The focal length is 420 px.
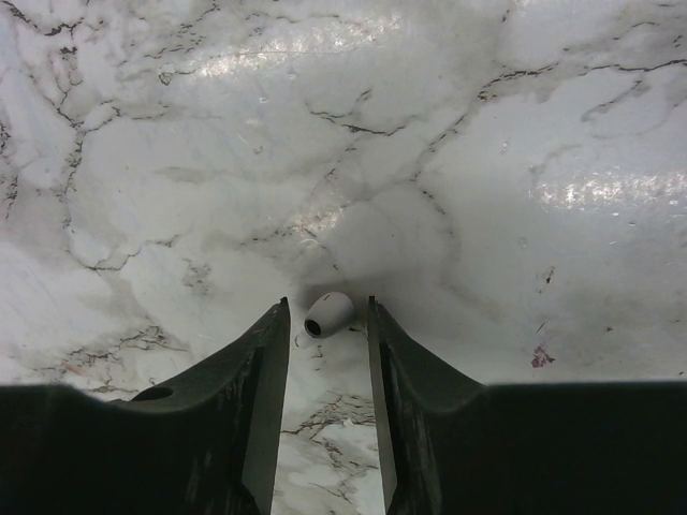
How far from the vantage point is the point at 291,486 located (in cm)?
20.8

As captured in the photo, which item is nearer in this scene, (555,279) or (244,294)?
(555,279)

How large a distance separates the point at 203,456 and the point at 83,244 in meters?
0.149

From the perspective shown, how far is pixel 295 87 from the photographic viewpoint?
0.416 feet

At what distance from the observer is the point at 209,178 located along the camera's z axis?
0.148 m

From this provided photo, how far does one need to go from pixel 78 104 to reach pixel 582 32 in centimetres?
16.1

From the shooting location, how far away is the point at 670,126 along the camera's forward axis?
10.6cm

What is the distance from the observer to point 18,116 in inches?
6.22

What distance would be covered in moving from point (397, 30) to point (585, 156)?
0.061 metres

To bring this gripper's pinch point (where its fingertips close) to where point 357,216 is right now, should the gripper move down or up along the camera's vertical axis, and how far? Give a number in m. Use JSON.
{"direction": "up", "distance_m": 0.034}

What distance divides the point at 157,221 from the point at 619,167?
0.508 ft

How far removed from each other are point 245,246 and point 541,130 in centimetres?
10.4

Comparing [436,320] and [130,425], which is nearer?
[130,425]

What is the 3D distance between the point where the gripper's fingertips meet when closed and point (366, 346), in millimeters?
22

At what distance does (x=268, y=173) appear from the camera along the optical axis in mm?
141

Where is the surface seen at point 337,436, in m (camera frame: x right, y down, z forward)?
(-0.004, 0.077, 0.184)

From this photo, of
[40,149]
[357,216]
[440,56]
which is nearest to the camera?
[440,56]

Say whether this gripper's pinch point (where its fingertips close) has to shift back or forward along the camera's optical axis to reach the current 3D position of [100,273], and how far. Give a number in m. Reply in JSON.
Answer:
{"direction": "forward", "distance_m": 0.032}

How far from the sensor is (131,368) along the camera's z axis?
202 millimetres

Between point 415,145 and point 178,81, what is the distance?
0.261ft

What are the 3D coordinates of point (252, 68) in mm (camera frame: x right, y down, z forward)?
(-28, -58, 128)

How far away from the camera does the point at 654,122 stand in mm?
107

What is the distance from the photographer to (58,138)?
6.20 inches

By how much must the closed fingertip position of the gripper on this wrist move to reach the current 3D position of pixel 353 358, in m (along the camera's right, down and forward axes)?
(0.009, 0.019, 0.015)

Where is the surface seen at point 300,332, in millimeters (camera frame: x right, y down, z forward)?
(-18, 28, 165)

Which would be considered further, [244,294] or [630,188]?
[244,294]

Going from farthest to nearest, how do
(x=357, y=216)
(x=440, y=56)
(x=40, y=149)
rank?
1. (x=40, y=149)
2. (x=357, y=216)
3. (x=440, y=56)
